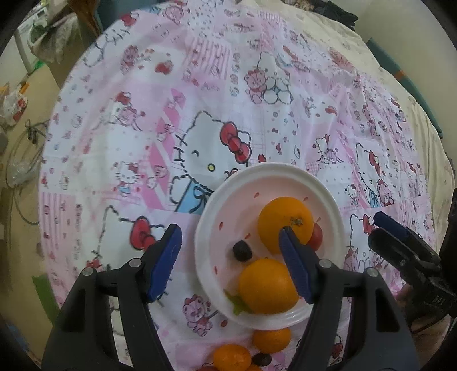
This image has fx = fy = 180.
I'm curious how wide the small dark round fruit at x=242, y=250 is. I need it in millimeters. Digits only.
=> 19
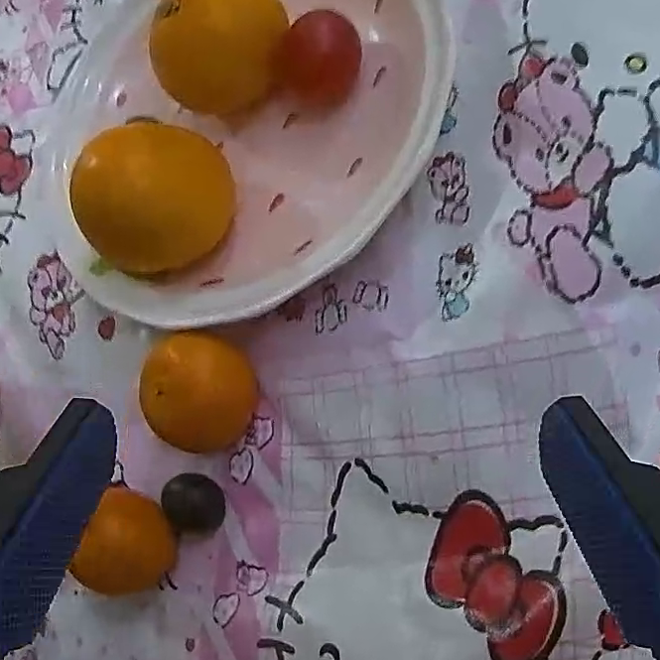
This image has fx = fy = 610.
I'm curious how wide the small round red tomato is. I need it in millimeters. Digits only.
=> 33
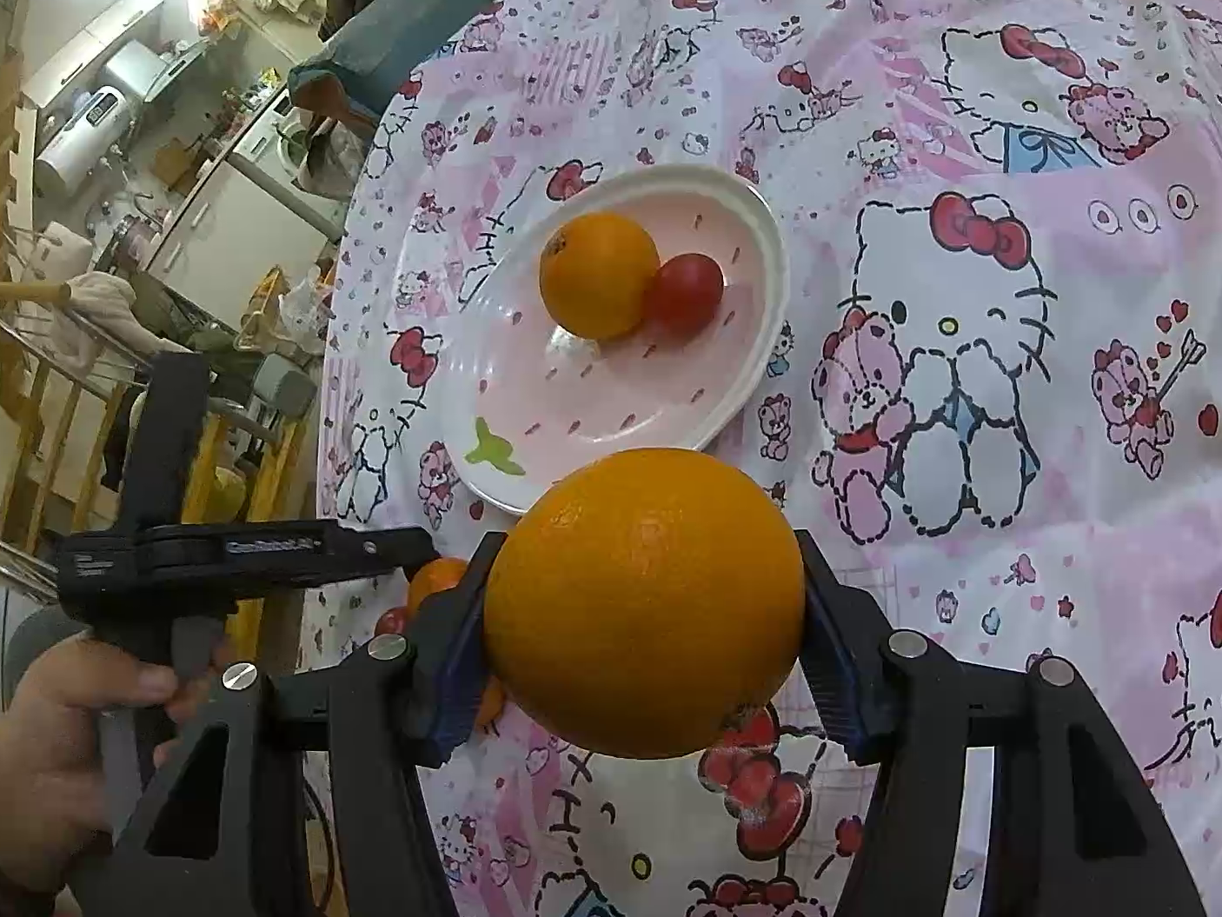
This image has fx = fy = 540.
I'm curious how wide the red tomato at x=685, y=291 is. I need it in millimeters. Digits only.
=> 32
